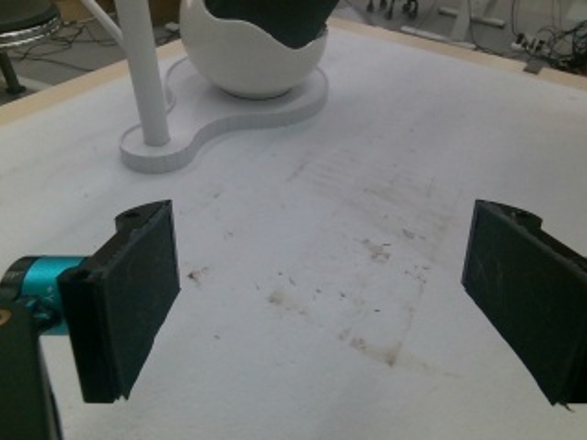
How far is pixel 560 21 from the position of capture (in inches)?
115.33

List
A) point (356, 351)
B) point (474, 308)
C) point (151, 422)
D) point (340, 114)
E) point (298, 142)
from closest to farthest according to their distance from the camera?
point (151, 422) → point (356, 351) → point (474, 308) → point (298, 142) → point (340, 114)

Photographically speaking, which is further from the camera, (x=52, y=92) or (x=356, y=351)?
(x=52, y=92)

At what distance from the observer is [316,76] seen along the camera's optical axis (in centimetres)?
43.4

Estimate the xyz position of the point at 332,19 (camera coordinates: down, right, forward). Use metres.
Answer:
(-0.330, 0.064, 0.652)

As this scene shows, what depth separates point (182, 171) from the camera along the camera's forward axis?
312 mm

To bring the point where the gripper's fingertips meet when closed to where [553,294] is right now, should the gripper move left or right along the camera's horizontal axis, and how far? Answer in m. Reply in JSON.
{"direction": "right", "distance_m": 0.043}

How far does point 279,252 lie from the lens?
0.256 meters

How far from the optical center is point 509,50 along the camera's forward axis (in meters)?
2.662

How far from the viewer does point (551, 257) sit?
0.259 ft

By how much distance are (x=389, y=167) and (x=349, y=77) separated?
0.184 meters

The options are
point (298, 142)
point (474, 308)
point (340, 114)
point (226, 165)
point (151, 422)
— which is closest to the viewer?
point (151, 422)

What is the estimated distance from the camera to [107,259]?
0.076 meters

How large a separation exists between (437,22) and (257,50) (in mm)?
3134

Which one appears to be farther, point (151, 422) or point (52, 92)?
point (52, 92)

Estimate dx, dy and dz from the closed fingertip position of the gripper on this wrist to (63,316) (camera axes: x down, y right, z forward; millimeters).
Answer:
(11, -51, -40)

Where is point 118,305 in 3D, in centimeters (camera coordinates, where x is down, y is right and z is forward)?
(1.6, -3.3, 7.5)

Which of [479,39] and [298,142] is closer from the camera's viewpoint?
[298,142]

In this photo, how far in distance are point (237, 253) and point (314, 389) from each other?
0.316 feet

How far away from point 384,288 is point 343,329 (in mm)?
40

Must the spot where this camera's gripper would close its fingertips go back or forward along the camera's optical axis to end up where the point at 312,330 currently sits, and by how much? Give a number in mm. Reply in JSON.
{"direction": "forward", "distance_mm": 101}

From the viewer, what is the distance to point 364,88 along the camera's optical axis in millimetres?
450

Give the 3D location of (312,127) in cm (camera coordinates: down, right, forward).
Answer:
(-8.7, 1.8, 37.6)

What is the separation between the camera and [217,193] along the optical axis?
29.5cm

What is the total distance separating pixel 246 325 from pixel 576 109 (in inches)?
18.16

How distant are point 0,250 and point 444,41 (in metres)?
2.900

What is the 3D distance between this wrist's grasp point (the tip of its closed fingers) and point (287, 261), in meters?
0.138
